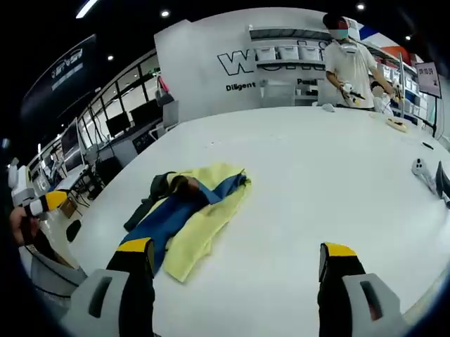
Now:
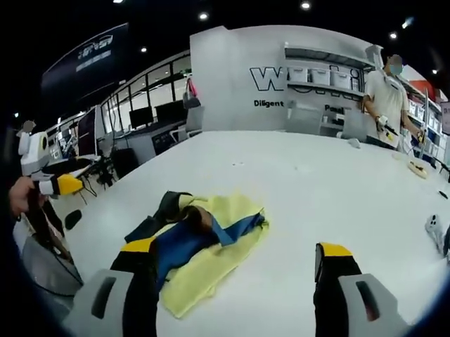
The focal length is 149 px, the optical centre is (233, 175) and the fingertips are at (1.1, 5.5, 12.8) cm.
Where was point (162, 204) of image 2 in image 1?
[153, 187]
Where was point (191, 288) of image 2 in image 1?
[189, 251]
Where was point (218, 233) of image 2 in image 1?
[206, 193]
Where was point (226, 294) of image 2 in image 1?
[221, 251]
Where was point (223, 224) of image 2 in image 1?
[210, 186]
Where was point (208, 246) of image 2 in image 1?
[199, 210]
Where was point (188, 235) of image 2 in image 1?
[179, 204]
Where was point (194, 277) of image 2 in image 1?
[190, 241]
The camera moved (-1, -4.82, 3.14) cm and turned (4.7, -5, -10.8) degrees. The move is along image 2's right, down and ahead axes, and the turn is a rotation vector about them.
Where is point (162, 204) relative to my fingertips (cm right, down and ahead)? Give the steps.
Same point in image 1: (153, 187)
Lens distortion: too large to triangulate
Depth by eye ≈ 31.2 cm
Right of the camera ≈ -16.4 cm
Down from the camera ≈ 6.7 cm
Offset = (right, down, depth) − fingertips = (-16.4, 6.7, 31.2) − (1.1, 5.5, 12.8) = (-17.5, 1.2, 18.4) cm
Would the fingertips close on that exact spot? no
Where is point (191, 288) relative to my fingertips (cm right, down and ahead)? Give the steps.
Same point in image 1: (189, 251)
Lens distortion: too large to triangulate
Depth by eye ≈ 16.1 cm
Right of the camera ≈ -6.0 cm
Down from the camera ≈ 16.2 cm
Offset = (right, down, depth) − fingertips = (-6.0, 16.2, 16.1) − (1.1, 5.5, 12.8) = (-7.1, 10.7, 3.3) cm
Would the fingertips close on that exact spot? no
